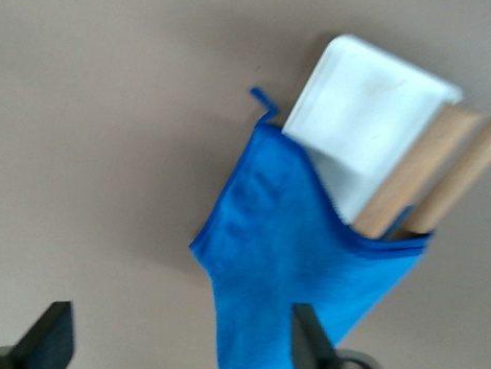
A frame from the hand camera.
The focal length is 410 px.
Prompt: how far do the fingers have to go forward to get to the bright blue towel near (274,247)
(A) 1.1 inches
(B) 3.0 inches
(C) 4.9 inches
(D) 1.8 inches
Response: (C) 4.9 inches

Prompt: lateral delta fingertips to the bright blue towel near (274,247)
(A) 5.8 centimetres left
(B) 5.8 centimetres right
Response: (B) 5.8 centimetres right

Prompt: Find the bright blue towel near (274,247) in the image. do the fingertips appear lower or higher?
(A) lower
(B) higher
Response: (A) lower

